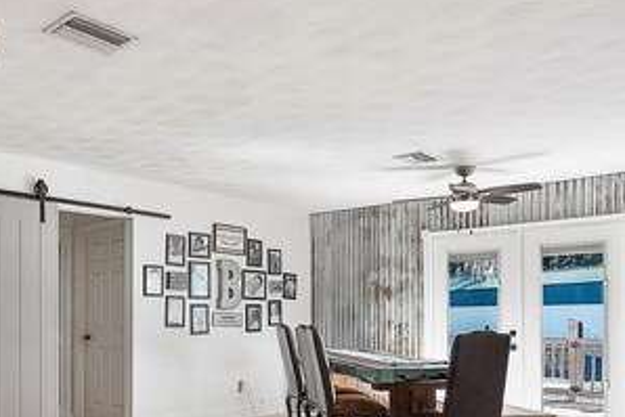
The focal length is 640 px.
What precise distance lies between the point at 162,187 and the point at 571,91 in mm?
3565

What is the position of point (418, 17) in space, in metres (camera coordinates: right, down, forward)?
(0.40, -0.76, 2.90)

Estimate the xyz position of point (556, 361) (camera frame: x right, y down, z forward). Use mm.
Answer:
(2148, 1414, 6142)

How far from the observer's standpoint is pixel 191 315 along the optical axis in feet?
20.6

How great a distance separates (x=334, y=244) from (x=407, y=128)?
134 inches

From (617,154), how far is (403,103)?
2.17 m

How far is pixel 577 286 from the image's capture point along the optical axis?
6.11m

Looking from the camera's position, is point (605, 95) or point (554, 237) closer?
point (605, 95)

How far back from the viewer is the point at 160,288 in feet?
19.5

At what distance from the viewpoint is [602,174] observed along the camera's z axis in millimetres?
6098

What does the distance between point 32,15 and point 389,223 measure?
5.17 metres

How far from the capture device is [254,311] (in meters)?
6.99

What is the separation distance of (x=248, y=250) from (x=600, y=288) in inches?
129

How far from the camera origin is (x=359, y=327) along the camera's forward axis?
7366mm

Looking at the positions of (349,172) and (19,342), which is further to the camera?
(349,172)

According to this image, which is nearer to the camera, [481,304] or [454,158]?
[454,158]

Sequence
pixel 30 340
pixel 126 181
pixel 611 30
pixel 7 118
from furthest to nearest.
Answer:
pixel 126 181 → pixel 30 340 → pixel 7 118 → pixel 611 30

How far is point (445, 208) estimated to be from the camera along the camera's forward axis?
6.86 meters

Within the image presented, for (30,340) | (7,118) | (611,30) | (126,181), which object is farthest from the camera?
(126,181)

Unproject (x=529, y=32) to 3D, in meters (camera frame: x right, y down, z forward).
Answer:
(0.89, -0.73, 3.10)

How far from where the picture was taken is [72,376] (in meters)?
6.20

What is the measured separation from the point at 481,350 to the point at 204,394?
3079mm

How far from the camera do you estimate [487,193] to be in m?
5.35
